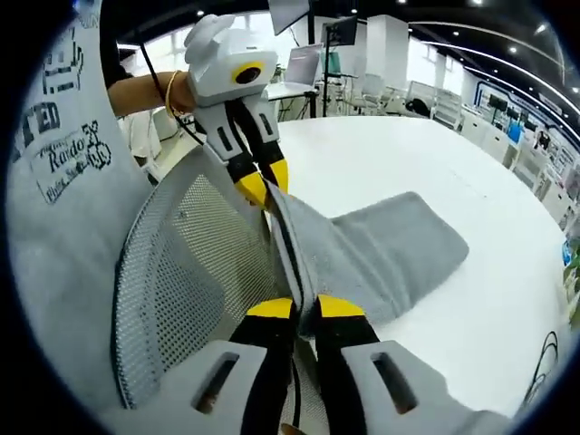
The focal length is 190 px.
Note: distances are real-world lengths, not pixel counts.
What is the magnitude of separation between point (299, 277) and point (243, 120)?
0.171 metres

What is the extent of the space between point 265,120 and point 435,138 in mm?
858

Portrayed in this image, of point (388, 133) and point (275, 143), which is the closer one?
point (275, 143)

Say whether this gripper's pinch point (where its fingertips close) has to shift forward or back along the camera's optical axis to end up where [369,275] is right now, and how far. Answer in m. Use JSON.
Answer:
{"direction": "forward", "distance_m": 0.100}

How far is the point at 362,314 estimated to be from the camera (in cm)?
8.0

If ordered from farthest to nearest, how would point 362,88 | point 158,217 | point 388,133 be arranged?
1. point 362,88
2. point 388,133
3. point 158,217

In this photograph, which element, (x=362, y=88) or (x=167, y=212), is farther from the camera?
(x=362, y=88)

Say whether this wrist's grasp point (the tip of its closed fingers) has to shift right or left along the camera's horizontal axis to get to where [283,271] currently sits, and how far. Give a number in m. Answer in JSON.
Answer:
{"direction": "left", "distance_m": 0.023}

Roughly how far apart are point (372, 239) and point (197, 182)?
10.53 inches

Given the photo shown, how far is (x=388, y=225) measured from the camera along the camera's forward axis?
0.981ft

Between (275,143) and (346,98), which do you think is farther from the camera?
(346,98)

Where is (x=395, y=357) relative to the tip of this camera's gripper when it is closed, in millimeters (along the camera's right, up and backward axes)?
(21, 6, 83)

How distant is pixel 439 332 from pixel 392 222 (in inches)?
7.87

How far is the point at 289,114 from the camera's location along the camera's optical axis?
3.221 m

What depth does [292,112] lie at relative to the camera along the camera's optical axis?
3.166 m

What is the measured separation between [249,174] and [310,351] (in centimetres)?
20.5

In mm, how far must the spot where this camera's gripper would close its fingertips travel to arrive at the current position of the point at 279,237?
47

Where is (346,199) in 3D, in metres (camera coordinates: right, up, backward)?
(0.091, 0.022, -0.368)

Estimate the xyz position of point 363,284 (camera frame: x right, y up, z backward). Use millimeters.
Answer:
(80, -91, -220)

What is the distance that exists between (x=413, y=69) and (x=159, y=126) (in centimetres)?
638.2

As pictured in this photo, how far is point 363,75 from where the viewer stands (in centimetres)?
293.0

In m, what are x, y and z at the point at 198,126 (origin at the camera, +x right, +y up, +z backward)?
(-0.098, 0.083, -0.155)

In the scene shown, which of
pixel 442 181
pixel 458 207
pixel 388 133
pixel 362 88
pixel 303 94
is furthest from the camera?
pixel 362 88

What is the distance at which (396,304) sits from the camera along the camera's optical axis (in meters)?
0.206

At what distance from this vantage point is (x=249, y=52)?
104mm

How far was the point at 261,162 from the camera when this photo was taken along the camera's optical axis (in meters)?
0.198

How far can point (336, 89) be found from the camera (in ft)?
6.772
